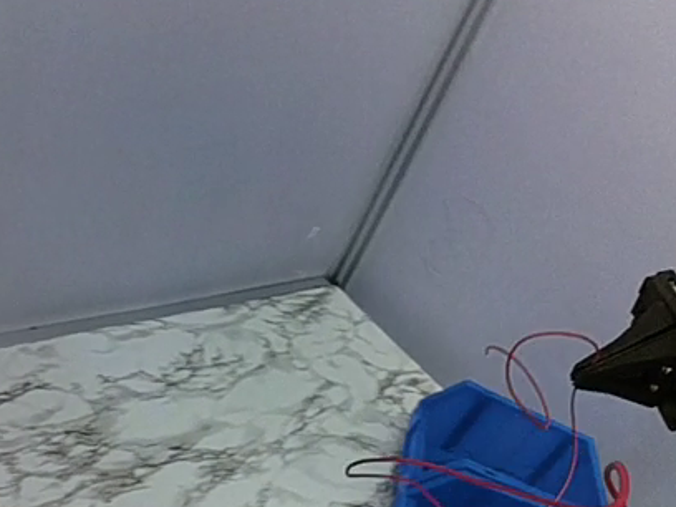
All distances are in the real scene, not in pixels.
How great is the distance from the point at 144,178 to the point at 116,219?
0.06 m

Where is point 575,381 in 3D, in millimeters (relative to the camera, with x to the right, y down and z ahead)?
(155, 82, 336)

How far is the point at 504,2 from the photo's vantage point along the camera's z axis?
766 mm

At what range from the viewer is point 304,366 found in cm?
74.3

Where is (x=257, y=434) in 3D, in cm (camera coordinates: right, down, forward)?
(-9.1, 20.6, 60.9)

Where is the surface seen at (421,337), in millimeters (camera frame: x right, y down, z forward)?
(139, 138, 915)

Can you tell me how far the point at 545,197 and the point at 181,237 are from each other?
502 millimetres

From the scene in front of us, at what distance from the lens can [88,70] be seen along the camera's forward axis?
0.47m

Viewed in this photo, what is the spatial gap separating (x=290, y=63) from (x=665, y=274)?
47.4cm

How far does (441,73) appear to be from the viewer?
2.727 feet

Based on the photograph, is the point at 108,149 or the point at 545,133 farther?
the point at 545,133

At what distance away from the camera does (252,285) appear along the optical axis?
2.809 feet

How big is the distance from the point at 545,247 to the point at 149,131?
0.55 meters

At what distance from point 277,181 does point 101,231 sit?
25.3cm

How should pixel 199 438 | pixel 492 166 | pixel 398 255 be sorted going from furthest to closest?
pixel 398 255
pixel 492 166
pixel 199 438

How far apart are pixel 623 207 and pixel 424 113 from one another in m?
0.34

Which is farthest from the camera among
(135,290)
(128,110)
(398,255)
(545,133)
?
(398,255)

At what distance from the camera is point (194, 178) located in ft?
2.13

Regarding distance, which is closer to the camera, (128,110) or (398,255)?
(128,110)

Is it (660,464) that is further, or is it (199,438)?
(660,464)

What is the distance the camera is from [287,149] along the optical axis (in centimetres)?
73.2

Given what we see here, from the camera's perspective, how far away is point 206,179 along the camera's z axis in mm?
665

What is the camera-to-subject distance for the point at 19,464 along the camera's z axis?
442 millimetres
